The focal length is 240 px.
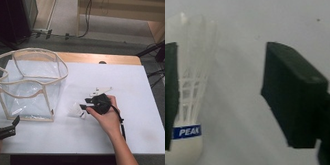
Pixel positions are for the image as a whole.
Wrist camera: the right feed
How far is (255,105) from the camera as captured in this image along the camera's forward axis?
0.161 meters

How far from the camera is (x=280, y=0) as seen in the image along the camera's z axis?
19.5cm

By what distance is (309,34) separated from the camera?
18.4 centimetres

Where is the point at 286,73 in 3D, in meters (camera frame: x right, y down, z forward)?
(0.013, -0.003, 0.089)

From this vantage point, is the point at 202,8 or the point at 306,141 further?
the point at 202,8

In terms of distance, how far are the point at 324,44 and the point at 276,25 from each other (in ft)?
0.120

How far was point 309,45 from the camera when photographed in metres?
0.180

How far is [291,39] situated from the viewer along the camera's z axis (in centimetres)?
18.2

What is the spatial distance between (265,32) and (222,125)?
3.01 inches

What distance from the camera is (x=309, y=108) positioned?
8.2cm

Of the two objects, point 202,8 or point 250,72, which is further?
point 202,8

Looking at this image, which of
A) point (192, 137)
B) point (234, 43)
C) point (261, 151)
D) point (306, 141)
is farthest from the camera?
point (234, 43)

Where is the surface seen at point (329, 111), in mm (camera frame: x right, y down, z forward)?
(24, 8, 78)

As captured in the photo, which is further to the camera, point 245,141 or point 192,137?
point 245,141

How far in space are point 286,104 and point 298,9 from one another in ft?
0.407

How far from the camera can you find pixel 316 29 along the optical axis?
0.186m

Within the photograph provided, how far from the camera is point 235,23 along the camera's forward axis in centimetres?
18.5

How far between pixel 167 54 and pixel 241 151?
0.081 m

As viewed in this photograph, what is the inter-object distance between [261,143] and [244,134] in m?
0.012

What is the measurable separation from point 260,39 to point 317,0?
57 millimetres

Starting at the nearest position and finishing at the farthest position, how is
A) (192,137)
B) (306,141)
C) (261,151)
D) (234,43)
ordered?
(306,141) → (192,137) → (261,151) → (234,43)

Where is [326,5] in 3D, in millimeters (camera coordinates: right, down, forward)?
(59, -60, 195)

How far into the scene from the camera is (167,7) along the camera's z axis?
0.188 metres
